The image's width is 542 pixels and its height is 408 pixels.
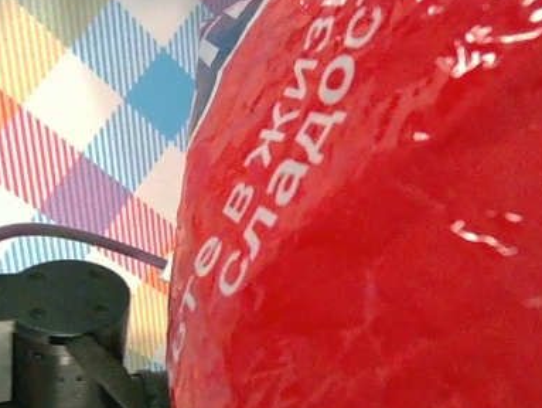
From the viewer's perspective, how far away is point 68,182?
0.687 m

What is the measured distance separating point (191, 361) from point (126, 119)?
27.28 inches

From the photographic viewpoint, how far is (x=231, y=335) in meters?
0.061

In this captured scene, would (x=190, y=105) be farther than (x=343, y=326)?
Yes

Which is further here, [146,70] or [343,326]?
[146,70]

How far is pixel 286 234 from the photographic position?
0.059 meters

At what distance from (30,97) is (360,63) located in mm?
658

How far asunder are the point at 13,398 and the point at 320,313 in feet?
0.790

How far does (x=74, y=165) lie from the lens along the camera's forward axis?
0.689 metres

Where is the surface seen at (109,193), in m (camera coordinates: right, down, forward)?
(-0.208, -0.013, 0.723)

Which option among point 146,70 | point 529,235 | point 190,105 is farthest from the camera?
point 190,105

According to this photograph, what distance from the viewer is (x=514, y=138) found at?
48 millimetres

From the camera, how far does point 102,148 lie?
0.708 metres

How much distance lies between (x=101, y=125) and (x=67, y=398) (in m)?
0.503

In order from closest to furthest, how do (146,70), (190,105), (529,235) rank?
(529,235) < (146,70) < (190,105)

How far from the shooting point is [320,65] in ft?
0.217

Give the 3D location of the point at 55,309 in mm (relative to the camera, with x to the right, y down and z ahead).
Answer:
(-97, 48, 251)

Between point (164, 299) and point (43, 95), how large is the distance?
1.053 ft

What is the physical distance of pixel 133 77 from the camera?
28.34 inches

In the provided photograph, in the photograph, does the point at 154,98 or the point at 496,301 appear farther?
the point at 154,98

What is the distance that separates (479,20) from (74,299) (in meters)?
0.243

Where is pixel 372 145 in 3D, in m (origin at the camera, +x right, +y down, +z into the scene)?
(0.010, -0.006, 0.056)

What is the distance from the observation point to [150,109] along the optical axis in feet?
2.431
